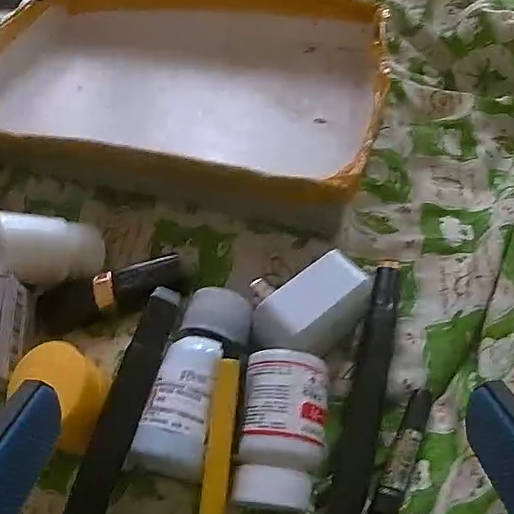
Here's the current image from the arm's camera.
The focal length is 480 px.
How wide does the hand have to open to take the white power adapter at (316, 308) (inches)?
It's about 1.3 in across.
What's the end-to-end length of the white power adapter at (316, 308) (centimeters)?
5.1 cm end to end.
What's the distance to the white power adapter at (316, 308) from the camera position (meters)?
0.191 m from the camera.
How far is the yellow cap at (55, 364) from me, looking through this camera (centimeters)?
Maybe 17.4 cm.
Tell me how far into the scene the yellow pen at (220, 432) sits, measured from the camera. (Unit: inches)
That's 6.5 in.
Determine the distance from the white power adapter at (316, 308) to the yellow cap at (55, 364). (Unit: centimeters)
It's about 10.7 cm.
